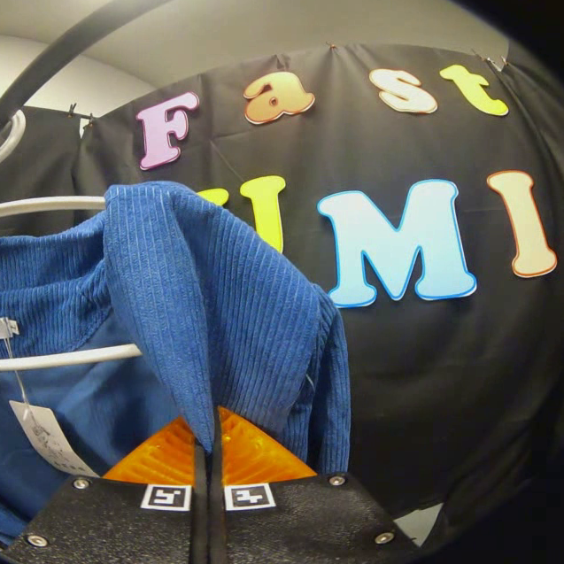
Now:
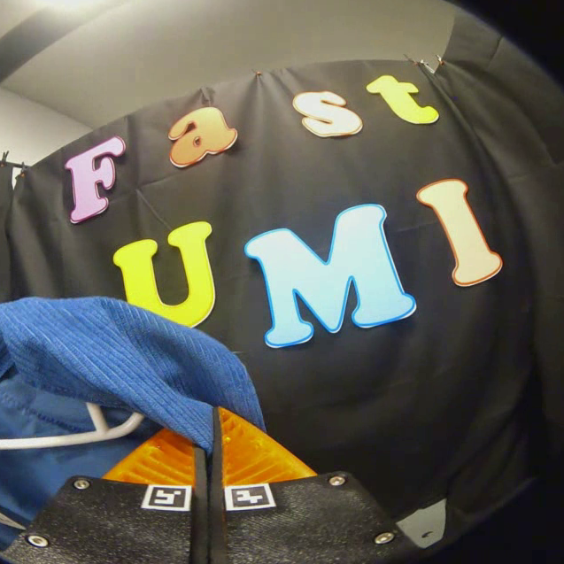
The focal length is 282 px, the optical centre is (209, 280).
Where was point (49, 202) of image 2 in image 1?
[118, 149]
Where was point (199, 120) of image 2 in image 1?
[275, 83]
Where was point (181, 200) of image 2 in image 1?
[255, 155]
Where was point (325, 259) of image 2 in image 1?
[396, 226]
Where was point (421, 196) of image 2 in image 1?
[490, 181]
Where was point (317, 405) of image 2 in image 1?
[366, 373]
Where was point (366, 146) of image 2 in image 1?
[440, 126]
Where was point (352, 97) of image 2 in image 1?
[427, 79]
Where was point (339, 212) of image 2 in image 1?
[413, 183]
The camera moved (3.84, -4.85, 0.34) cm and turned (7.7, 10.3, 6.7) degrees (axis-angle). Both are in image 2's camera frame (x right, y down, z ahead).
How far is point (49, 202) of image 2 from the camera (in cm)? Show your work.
Match in image 1: (118, 149)
Lens distortion: too large to triangulate
Depth by eye ~ 93.3 cm
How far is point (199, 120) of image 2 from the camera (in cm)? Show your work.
Match in image 1: (275, 83)
Lens distortion: too large to triangulate
Depth by eye ~ 79.5 cm
